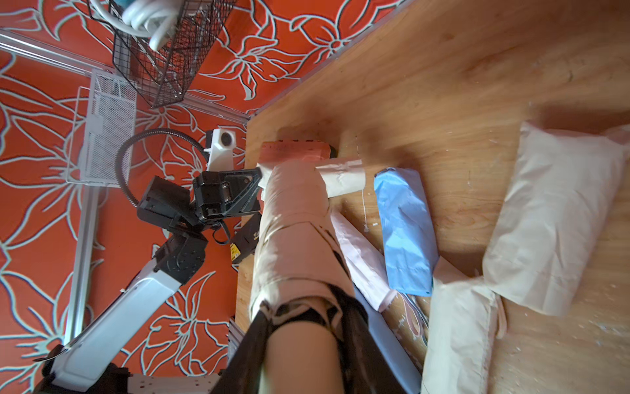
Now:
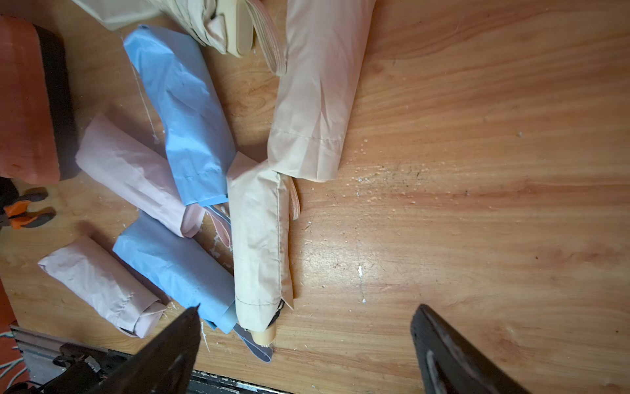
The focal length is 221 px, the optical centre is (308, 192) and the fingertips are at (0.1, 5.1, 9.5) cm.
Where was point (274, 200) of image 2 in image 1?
[485, 314]
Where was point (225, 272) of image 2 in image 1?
[409, 359]
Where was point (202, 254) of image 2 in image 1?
[389, 332]
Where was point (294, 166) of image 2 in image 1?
[517, 293]
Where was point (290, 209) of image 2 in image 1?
[497, 327]
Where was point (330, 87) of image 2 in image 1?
[568, 234]
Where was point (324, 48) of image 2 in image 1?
[562, 202]
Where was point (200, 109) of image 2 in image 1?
[419, 222]
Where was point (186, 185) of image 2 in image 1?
[397, 274]
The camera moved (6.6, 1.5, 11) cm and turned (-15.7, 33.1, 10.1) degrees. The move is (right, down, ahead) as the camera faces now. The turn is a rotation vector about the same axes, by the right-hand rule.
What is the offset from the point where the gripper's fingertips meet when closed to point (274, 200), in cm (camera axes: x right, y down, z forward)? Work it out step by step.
Same point in image 1: (485, 314)
Lens distortion: small
With the camera's turn undone = (485, 314) rotated by (15.7, -33.1, -10.1) degrees = (332, 212)
Parallax in x = 332 − 274 = 58 px
Pixels from centre = 332 − 308 = 24 px
Depth = (focal length × move right − pixels from centre × move ahead) ÷ parallax = (221 × 6.6 − 24 × 11) ÷ 58 = (1458.6 − 264) ÷ 58 = 1194.6 ÷ 58 = 20.6 cm
Right of the camera = (x − centre x) × depth ÷ focal length = (274 − 308) × 20.6 ÷ 221 = -3.2 cm
Down from the camera = (y − centre y) × depth ÷ focal length = (200 − 192) × 20.6 ÷ 221 = 0.7 cm
Offset = (right, down, depth) − fingertips = (-3.2, 0.7, 20.6) − (0.1, 5.1, 9.5) = (-3.3, -4.4, 11.1) cm
Would closing now pinch that exact spot? no
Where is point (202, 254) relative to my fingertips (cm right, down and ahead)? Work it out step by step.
Same point in image 1: (389, 332)
Lens distortion: small
With the camera's turn undone = (389, 332) rotated by (15.7, -33.1, -10.1) degrees = (270, 250)
Parallax in x = 270 − 202 = 68 px
Pixels from centre = 270 − 308 = -38 px
Depth = (focal length × move right − pixels from centre × move ahead) ÷ parallax = (221 × 6.6 − (-38) × 11) ÷ 68 = (1458.6 − (-418)) ÷ 68 = 1876.6 ÷ 68 = 27.6 cm
Right of the camera ≈ -13.2 cm
Down from the camera ≈ 7.3 cm
Offset = (right, down, depth) − fingertips = (-13.2, 7.3, 27.6) − (0.1, 5.1, 9.5) = (-13.3, 2.2, 18.1) cm
Would closing now pinch that exact spot? no
